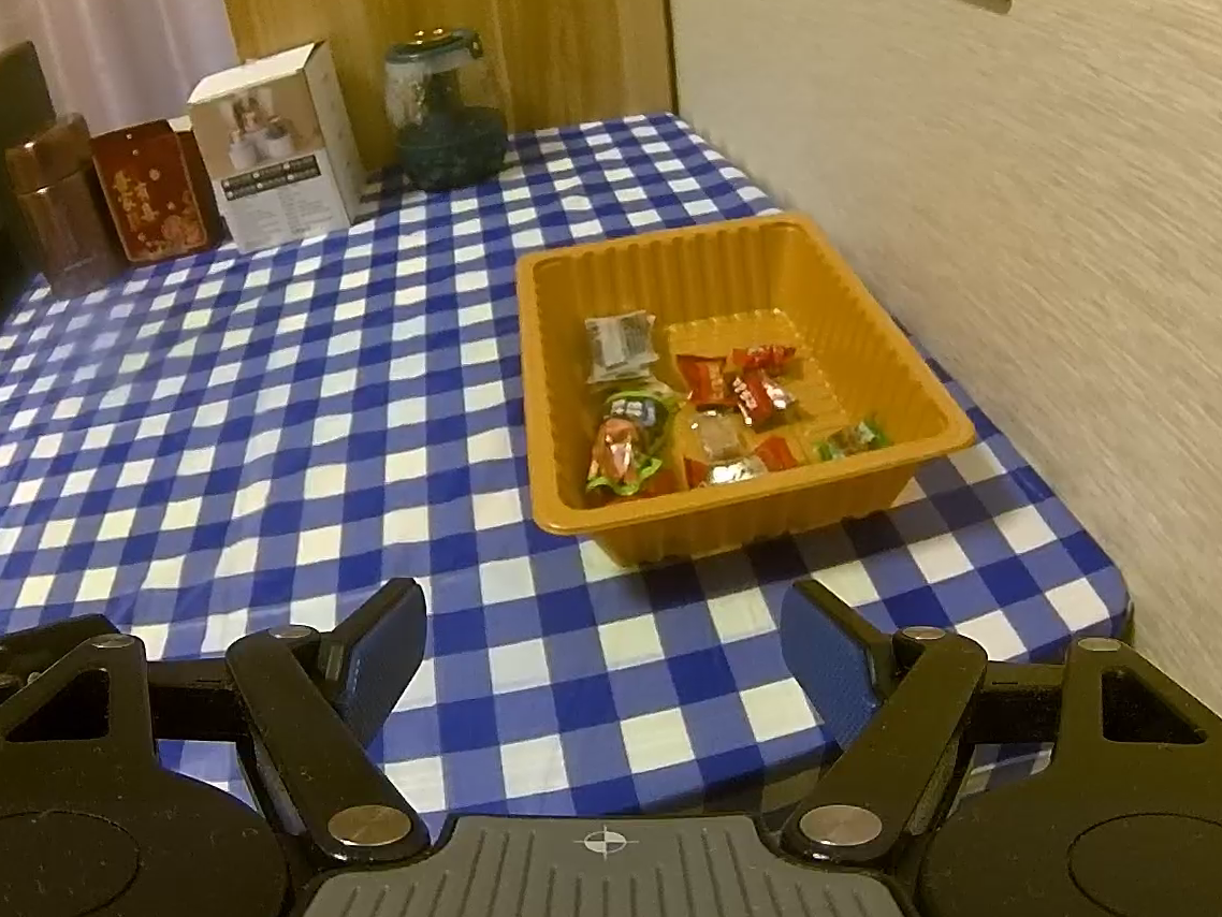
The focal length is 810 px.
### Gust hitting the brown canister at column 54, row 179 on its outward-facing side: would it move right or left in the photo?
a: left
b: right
b

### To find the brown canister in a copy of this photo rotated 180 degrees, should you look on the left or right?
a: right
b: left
a

